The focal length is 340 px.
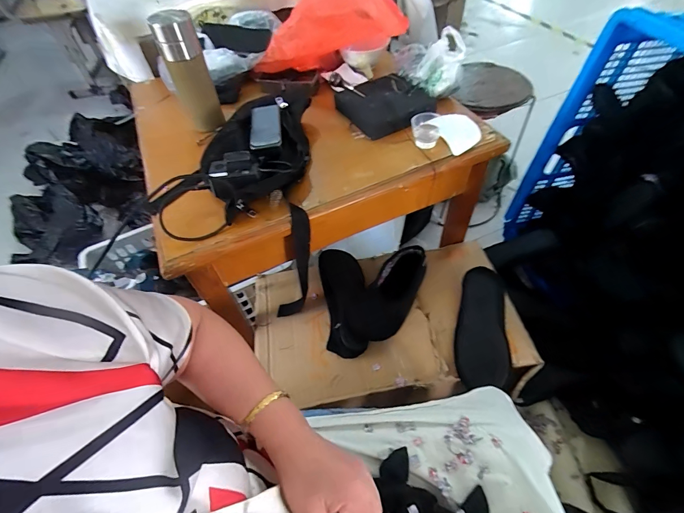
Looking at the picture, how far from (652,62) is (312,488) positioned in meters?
1.063

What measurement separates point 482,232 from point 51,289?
1229 millimetres

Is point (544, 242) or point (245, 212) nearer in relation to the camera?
point (245, 212)

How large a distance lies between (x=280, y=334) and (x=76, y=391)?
0.527 metres

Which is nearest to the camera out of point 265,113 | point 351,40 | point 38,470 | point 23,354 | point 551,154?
point 38,470

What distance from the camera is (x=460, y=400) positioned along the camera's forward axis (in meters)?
0.535

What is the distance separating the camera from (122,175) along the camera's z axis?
4.528 ft

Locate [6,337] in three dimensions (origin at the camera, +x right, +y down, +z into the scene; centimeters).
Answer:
(-18.3, 4.4, 18.8)

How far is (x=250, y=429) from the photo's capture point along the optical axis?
1.171 feet

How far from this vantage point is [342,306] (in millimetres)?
681

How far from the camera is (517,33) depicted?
2.117 meters

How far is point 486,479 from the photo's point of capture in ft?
1.369

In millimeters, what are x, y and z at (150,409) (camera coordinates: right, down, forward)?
(-125, 100, 225)

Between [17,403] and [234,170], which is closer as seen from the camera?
[17,403]

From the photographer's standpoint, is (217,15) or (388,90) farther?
(217,15)

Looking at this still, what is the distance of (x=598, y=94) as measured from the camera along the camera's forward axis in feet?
2.618

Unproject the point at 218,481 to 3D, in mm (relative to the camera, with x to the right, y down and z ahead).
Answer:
(-92, 167, 255)

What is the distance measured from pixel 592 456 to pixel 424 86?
0.896m

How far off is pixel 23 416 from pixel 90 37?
7.944 ft

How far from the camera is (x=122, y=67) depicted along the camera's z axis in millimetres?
816

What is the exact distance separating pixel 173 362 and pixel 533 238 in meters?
0.904

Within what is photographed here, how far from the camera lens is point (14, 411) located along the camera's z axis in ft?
0.585

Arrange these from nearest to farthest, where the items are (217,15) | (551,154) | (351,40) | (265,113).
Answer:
(265,113)
(351,40)
(217,15)
(551,154)
